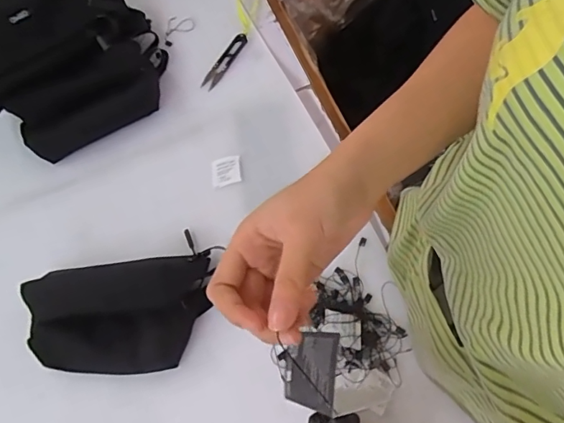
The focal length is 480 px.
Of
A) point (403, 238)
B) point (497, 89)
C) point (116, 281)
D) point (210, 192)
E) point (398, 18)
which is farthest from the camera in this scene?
point (398, 18)

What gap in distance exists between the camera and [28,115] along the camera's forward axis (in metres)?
0.69

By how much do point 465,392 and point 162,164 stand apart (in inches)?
18.35

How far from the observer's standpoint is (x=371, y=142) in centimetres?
32.2

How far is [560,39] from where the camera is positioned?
199mm

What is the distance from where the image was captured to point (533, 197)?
0.24 m

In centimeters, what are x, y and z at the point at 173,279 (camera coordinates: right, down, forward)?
(-12.4, 7.7, 57.9)

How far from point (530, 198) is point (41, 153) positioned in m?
0.63

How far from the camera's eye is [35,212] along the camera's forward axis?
26.61 inches

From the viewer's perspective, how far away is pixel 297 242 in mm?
286

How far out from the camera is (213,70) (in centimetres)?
71.8

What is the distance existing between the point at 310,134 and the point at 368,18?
648mm

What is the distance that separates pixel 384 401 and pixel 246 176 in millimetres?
313

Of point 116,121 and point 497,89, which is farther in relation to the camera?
point 116,121

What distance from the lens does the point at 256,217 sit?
1.018 feet

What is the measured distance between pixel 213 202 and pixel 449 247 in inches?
13.68

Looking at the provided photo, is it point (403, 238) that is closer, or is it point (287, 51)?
point (403, 238)

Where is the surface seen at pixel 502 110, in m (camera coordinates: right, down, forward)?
(0.112, -0.052, 0.235)

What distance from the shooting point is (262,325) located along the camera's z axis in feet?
0.91

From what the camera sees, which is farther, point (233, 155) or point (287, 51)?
point (287, 51)

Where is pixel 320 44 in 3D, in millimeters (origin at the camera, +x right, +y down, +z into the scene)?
(94, -403, 1146)

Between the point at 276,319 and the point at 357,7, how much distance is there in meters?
1.03

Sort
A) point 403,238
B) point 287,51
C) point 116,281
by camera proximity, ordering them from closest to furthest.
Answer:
point 403,238 < point 116,281 < point 287,51
